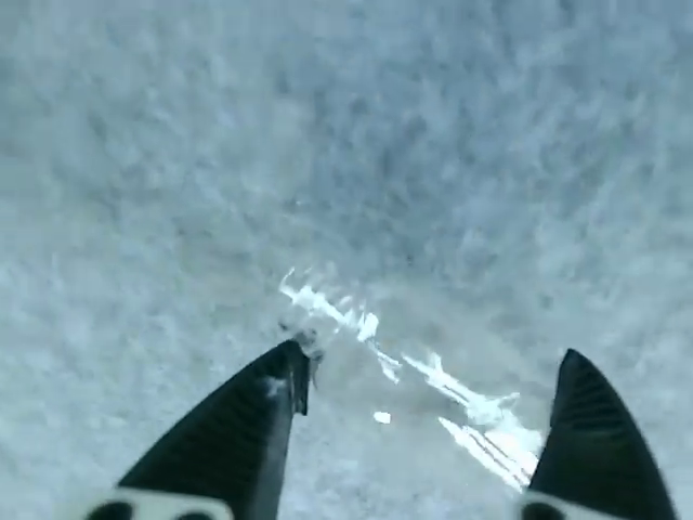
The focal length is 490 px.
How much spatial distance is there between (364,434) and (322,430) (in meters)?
0.014

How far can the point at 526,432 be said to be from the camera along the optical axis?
0.168 meters

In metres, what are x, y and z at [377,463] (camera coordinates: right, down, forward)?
(0.006, 0.071, 0.171)

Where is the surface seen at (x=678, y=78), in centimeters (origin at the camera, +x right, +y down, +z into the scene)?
(7.0, -4.0, 10.7)

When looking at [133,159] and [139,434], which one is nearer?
[133,159]

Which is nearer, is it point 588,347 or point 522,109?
point 522,109

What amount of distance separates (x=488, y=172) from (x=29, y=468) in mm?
170

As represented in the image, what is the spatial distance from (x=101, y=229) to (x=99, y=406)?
2.43 inches

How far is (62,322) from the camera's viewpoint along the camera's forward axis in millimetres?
129

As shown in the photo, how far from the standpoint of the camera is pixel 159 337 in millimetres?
134

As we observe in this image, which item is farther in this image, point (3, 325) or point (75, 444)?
point (75, 444)

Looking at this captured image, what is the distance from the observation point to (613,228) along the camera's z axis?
0.413 feet

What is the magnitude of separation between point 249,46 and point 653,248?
112 mm

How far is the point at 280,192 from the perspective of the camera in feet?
0.375

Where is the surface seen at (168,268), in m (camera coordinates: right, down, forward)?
(-0.048, 0.002, 0.123)

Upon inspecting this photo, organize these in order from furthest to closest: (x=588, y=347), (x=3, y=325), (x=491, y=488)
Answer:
(x=491, y=488) > (x=588, y=347) > (x=3, y=325)

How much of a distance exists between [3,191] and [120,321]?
4.1 cm

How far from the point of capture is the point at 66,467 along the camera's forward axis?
0.524 ft

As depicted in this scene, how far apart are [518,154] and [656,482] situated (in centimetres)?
7.1

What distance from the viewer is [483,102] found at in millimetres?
106

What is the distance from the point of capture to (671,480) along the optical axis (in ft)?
0.626

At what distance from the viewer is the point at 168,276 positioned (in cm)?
12.4

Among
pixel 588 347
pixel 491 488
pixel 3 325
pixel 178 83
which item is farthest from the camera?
pixel 491 488
